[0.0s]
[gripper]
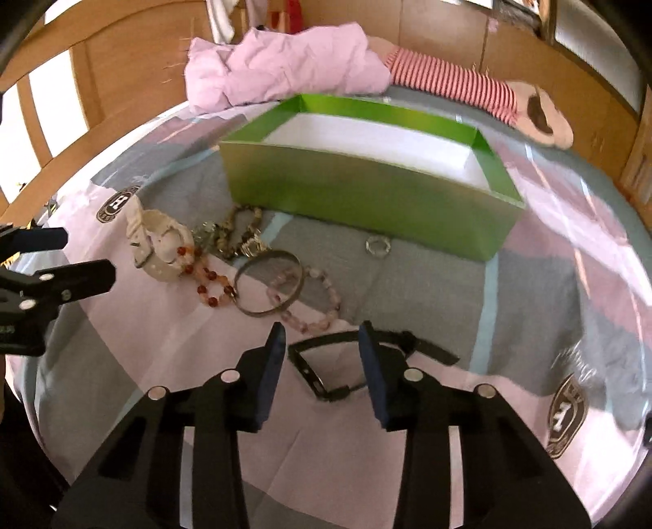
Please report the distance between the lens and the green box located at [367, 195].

196mm

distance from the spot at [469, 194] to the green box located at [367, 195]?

83mm

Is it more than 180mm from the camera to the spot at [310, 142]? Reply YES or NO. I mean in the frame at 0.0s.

YES

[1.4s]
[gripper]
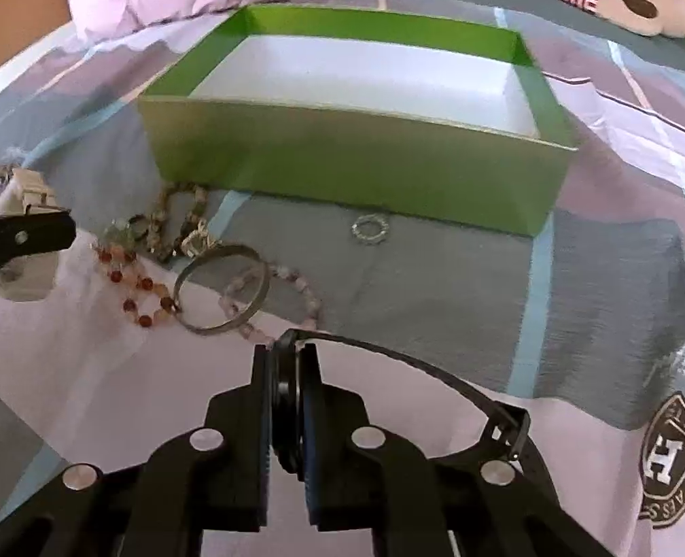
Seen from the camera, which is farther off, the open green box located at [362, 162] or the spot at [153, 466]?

the open green box located at [362, 162]

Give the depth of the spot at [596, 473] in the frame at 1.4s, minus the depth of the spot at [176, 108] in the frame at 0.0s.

-335mm

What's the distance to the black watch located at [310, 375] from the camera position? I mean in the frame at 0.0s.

149mm

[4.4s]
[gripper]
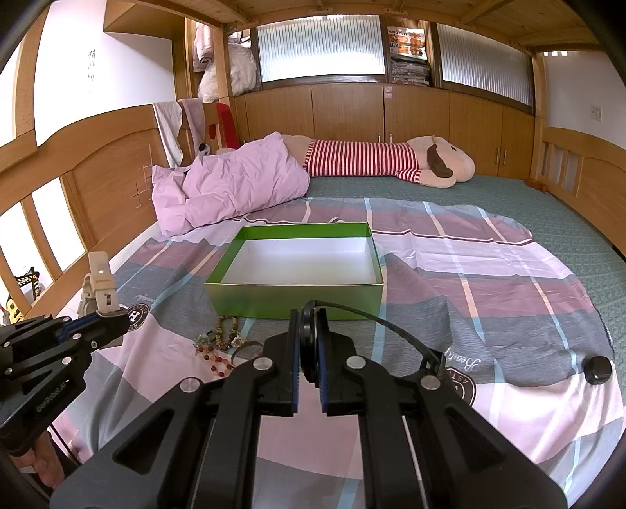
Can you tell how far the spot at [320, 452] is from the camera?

200mm

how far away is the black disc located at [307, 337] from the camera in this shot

96mm

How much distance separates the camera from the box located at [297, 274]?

476mm

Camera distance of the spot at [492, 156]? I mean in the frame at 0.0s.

223mm

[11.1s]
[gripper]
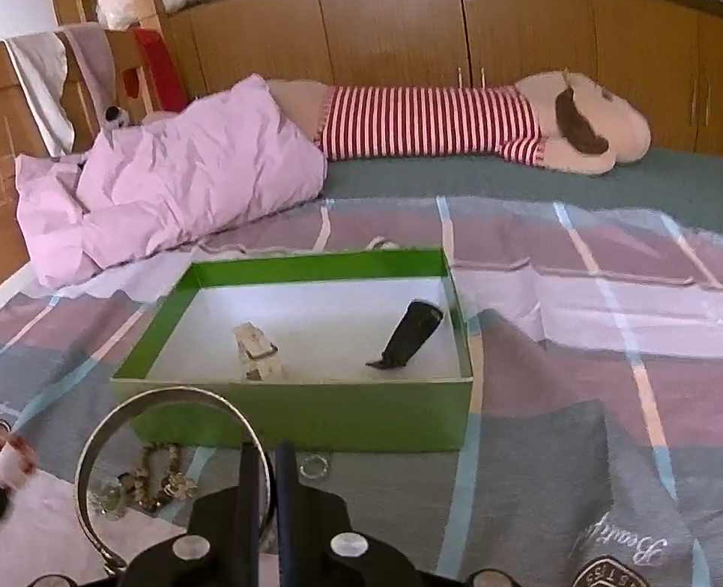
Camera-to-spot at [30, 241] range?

612mm

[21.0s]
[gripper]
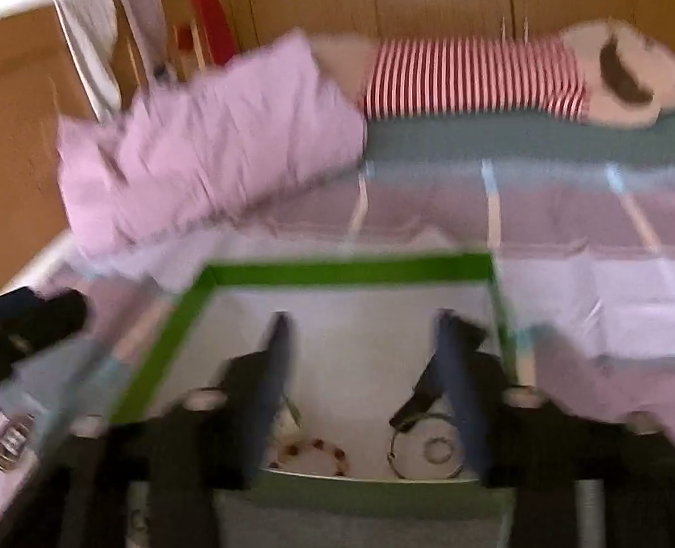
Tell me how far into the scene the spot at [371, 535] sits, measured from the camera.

229mm

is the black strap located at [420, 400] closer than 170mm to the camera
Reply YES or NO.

NO

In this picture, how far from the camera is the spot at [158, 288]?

500mm

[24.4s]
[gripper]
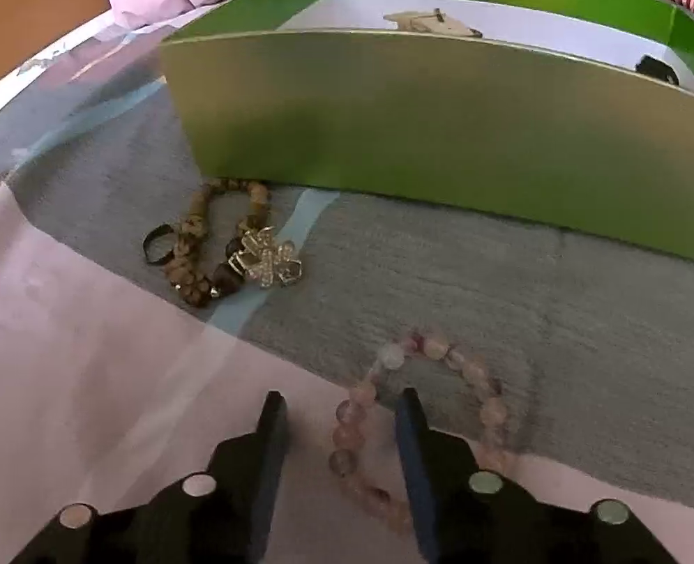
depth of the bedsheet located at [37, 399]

131mm

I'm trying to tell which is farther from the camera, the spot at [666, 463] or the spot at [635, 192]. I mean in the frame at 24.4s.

the spot at [635, 192]

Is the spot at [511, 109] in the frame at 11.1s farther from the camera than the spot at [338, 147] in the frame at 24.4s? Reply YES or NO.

YES

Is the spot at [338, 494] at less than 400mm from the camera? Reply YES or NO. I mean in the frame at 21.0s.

YES

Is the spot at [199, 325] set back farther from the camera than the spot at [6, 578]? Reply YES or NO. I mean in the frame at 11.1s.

YES

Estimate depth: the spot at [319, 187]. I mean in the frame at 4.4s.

940mm

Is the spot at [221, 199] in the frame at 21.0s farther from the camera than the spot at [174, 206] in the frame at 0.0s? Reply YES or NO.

YES

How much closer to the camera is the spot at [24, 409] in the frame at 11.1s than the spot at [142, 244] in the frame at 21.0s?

210mm

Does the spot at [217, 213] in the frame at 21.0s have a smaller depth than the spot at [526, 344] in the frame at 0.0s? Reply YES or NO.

NO

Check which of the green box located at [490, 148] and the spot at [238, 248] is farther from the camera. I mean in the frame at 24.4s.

the spot at [238, 248]

